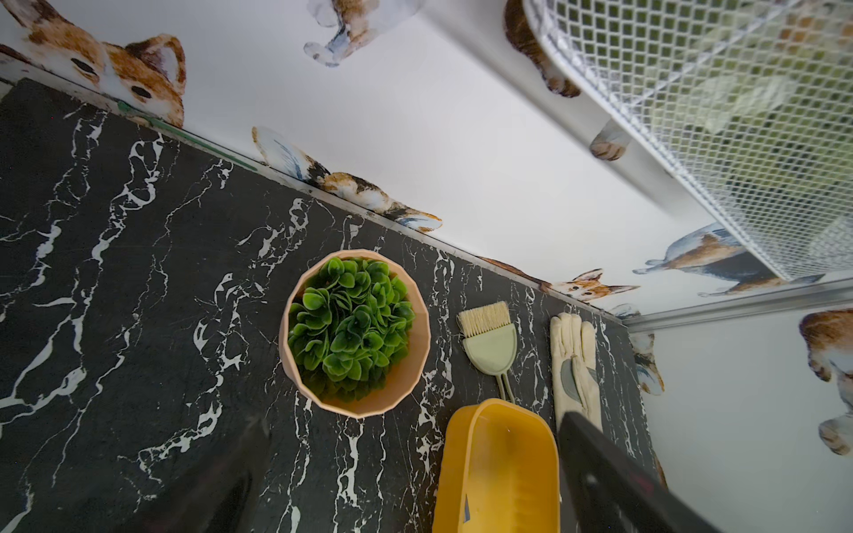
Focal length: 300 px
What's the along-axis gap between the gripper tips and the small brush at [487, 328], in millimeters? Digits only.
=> 328
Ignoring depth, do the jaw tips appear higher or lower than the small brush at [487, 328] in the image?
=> lower
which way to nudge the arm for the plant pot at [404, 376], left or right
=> left
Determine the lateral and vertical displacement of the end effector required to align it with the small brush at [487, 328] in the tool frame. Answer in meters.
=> right 0.114; down 0.226
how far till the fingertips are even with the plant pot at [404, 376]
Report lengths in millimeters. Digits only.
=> 142
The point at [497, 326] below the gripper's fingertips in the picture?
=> no
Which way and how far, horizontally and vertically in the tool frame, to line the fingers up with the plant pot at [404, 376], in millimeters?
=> left 13; down 130
